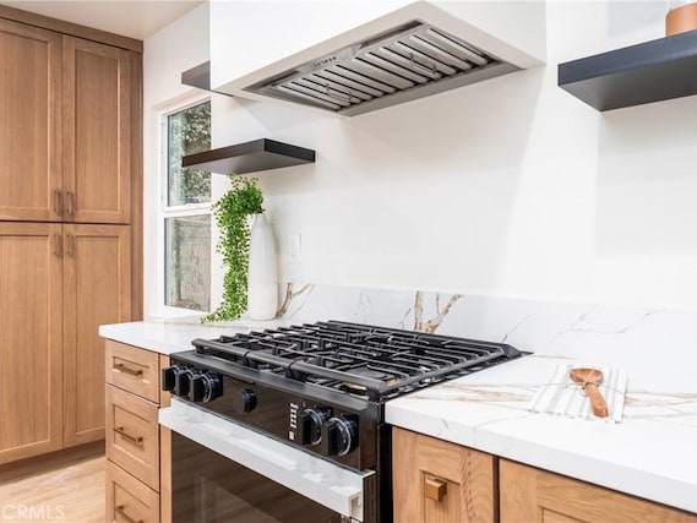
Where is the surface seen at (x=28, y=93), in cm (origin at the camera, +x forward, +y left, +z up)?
(275, 165, 87)

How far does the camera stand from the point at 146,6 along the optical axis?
273 cm

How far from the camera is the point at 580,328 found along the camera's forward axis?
1352 mm

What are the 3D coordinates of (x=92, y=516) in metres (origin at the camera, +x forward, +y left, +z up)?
(2.39, 1.15, -1.14)

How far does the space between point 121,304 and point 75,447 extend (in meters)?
0.82

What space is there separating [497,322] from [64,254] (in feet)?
7.88

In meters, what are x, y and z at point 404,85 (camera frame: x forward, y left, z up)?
(1.65, -0.18, 0.55)

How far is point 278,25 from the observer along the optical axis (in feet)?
4.67

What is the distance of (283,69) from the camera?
146cm

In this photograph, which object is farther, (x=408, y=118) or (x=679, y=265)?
(x=408, y=118)

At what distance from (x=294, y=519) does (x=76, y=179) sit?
2486 millimetres

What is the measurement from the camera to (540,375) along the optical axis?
1.19 metres

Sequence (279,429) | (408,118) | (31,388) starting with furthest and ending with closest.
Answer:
(31,388) > (408,118) > (279,429)

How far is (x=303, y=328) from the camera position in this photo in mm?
1762

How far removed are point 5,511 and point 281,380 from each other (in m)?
2.09

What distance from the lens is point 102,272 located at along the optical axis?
3.03 meters

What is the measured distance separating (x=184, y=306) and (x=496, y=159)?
7.03 feet

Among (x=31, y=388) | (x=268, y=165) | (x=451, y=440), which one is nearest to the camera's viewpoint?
(x=451, y=440)

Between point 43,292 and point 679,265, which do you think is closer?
point 679,265

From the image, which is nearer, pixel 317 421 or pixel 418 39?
pixel 317 421

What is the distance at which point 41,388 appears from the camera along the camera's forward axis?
9.14 feet

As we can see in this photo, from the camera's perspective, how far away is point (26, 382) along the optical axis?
273cm

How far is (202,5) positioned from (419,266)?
1.94 metres
